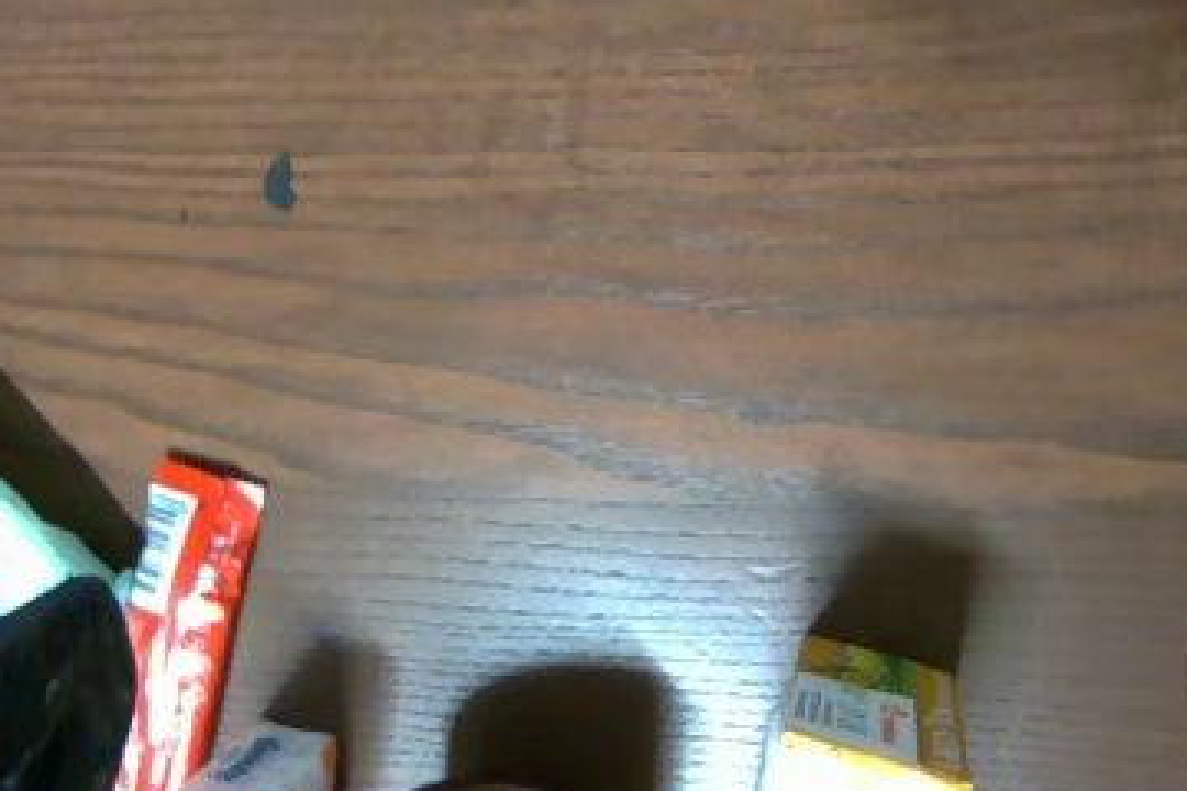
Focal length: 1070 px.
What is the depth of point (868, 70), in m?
0.261
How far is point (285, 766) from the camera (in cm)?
27.2
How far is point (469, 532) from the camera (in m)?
0.285
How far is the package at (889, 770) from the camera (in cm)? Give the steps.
Real span ≈ 4.0 cm
Edge pixels: (765, 746), (969, 787)
Span in pixels = √((969 − 765)² + (787 − 746)²) = 208 px
Depth = focal length × real span ÷ span in pixels = 1070 × 4.0 ÷ 208 = 20.6 cm
